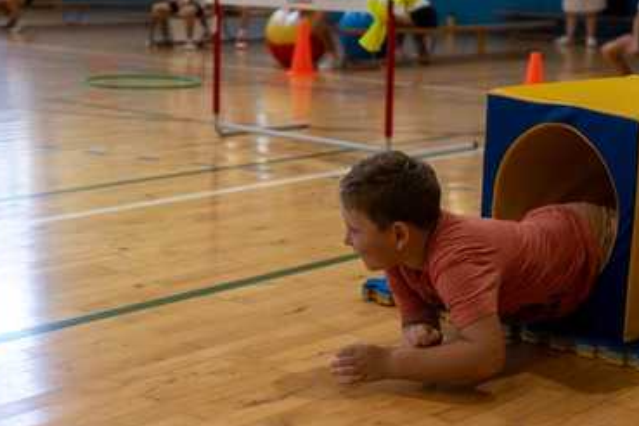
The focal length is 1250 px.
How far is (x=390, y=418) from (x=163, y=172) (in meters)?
3.42

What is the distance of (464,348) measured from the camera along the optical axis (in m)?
3.04

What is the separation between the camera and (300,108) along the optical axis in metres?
8.84

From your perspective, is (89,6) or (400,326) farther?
(89,6)

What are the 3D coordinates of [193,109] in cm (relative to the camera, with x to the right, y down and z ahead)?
(-87, -71, 859)

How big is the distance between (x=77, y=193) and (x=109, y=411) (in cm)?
278

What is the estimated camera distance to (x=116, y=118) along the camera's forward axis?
813cm

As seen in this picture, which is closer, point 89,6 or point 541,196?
point 541,196

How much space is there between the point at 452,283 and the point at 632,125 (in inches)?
26.6

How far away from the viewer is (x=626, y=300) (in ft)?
11.0

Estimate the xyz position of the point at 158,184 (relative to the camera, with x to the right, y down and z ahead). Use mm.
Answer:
(-755, -135, 5887)

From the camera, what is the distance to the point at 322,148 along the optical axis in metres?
7.10

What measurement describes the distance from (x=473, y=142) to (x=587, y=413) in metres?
4.38

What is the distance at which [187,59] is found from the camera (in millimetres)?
12463

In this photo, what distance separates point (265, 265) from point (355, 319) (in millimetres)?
696

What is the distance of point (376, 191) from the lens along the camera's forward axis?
302 cm

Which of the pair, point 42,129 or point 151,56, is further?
point 151,56

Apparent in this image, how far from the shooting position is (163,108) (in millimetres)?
8646

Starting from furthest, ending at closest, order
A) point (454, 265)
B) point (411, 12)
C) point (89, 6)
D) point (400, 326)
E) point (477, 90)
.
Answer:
point (89, 6) → point (411, 12) → point (477, 90) → point (400, 326) → point (454, 265)

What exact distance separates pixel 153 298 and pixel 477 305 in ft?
4.25

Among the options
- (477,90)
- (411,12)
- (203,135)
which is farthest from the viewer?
(411,12)

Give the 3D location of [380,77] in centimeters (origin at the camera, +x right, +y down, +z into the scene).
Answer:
(55, -122, 1119)

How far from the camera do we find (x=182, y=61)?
1227 centimetres
